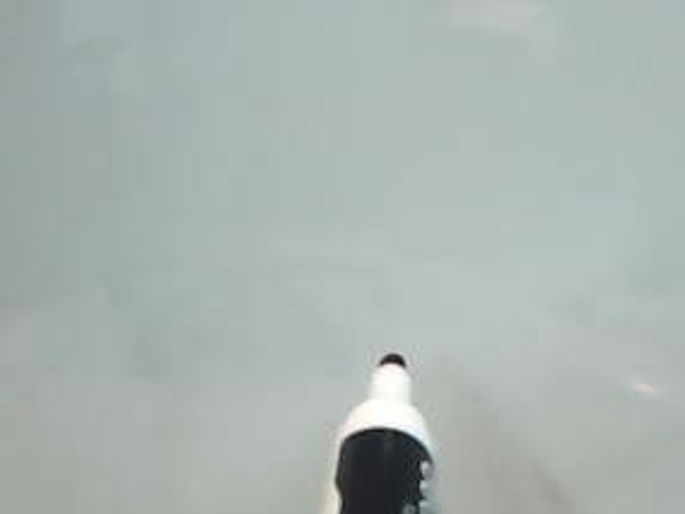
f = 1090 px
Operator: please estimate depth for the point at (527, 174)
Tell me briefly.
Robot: Somewhere near 7.3 inches.
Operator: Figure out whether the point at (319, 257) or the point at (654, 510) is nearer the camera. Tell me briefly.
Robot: Going with the point at (654, 510).
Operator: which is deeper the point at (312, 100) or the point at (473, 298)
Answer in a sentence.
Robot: That would be the point at (312, 100).
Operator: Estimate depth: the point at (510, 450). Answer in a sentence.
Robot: I'd say 7.7 inches.
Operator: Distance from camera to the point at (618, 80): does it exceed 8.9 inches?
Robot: nope
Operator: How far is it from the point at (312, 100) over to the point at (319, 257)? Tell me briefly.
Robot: approx 1.3 inches
